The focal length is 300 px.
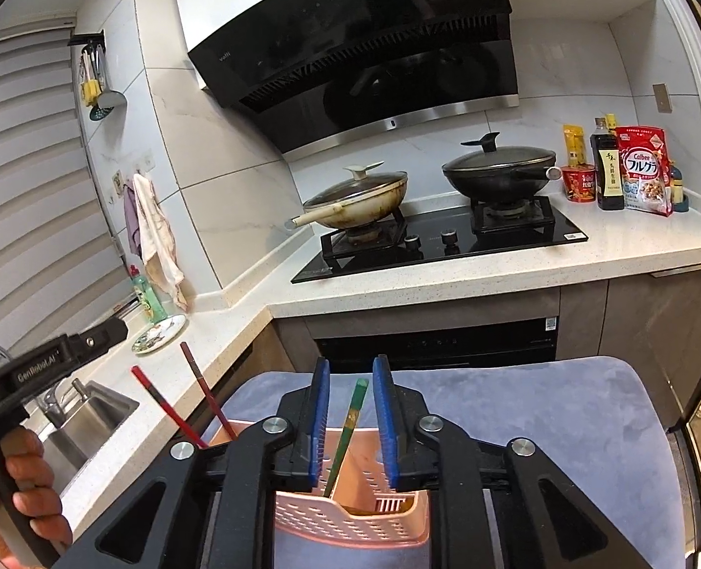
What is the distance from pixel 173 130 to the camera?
2.120 feet

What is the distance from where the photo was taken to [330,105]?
0.89 meters

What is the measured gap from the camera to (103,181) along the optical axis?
30.13 inches

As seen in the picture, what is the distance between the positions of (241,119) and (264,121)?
0.08 meters

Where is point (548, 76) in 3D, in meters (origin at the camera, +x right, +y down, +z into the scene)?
(0.684, -0.729, 0.696)

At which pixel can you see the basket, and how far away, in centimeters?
[348,521], 19.2 centimeters

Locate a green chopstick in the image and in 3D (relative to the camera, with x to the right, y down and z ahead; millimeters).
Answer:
[348,433], at (-2, 111, 207)

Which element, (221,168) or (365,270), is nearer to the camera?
(365,270)

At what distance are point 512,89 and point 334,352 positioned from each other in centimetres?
96.9

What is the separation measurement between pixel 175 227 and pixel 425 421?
858mm

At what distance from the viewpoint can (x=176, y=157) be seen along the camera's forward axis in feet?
2.17

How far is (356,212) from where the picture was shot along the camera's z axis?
0.77 m

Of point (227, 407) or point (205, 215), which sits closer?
point (227, 407)

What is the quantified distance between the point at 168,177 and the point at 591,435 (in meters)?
0.99

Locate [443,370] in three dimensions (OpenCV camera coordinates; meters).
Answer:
(0.144, 0.132, 0.439)

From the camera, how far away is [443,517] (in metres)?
0.05

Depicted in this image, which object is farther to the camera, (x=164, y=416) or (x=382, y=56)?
(x=382, y=56)

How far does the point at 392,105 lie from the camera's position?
86.4cm

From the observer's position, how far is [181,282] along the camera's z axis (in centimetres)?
82.7
